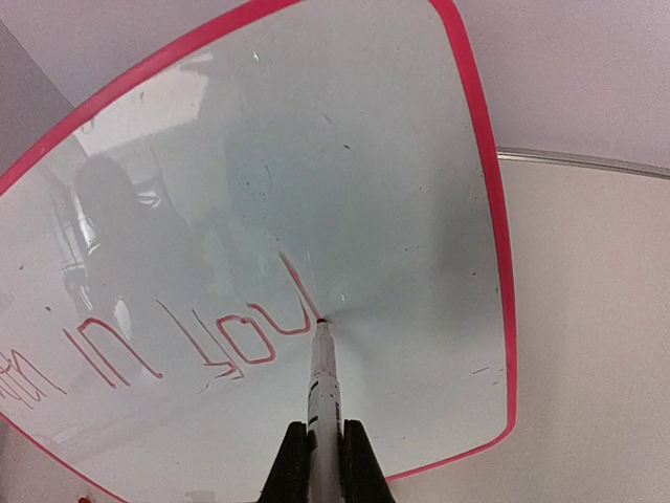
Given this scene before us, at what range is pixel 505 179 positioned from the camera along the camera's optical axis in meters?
0.348

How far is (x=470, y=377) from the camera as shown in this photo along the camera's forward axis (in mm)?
175

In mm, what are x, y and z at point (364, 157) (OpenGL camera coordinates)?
(12, 30, -111)

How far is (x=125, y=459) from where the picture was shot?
0.202 metres

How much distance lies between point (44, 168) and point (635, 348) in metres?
0.398

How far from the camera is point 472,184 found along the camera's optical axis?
118 mm

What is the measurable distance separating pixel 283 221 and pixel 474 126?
7.2cm

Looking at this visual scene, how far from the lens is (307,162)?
110 millimetres

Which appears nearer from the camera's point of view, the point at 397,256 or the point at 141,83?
the point at 141,83

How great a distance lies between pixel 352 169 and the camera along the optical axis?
0.113 m

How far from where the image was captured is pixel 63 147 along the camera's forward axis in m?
0.096

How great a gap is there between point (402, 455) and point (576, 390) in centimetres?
15.2

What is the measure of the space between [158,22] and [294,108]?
43.5 cm

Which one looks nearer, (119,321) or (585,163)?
(119,321)

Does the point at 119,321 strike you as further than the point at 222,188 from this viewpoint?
Yes

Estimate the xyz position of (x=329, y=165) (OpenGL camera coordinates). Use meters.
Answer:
(0.001, 0.027, -0.111)

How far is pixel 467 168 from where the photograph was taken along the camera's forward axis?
11.5cm

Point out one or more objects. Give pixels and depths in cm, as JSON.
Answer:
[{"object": "marker", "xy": [322, 367], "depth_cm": 11.7}]
